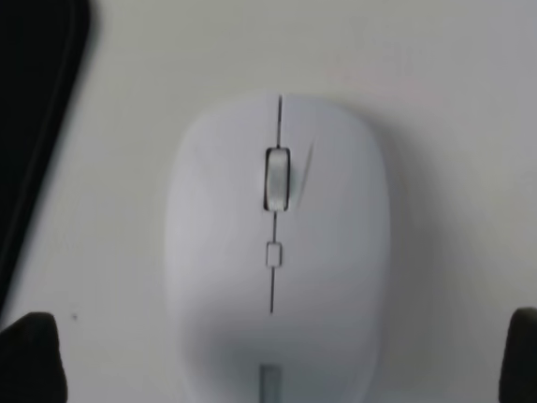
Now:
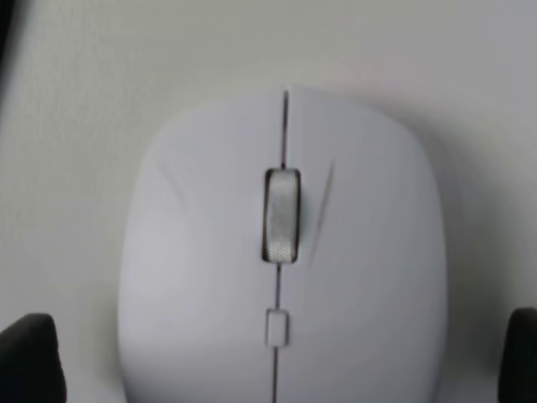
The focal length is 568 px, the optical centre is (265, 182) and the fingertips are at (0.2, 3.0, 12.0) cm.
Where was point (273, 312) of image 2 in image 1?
[271, 244]
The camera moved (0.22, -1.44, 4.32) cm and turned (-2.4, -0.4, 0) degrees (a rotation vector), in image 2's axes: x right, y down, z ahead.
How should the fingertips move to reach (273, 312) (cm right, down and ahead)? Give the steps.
Match in image 1: (271, 244)
Lens distortion: small
Without the rotation = (271, 244) rotated by (2.4, 0.4, 0) degrees = (275, 220)
Shift in y = 220 − 312 = -92 px
Pixels from centre = 220 − 182 = 38 px
Depth = (focal length × move down − pixels from centre × move ahead) ÷ shift = (568 × (-1.44) − 38 × 4.32) ÷ (-92) = (-817.92 − 164.16) ÷ (-92) = -982.08 ÷ (-92) = 10.7 cm
Right of the camera = (x − centre x) × depth ÷ focal length = (273 − 265) × 10.7 ÷ 568 = 0.2 cm
Down from the camera = (y − centre y) × depth ÷ focal length = (312 − 182) × 10.7 ÷ 568 = 2.4 cm
From the fingertips = (right, down, depth) − fingertips = (0.2, 2.4, 10.7) − (0.2, 3.0, 12.0) = (0.0, -0.6, -1.3) cm
Between the fingers? maybe
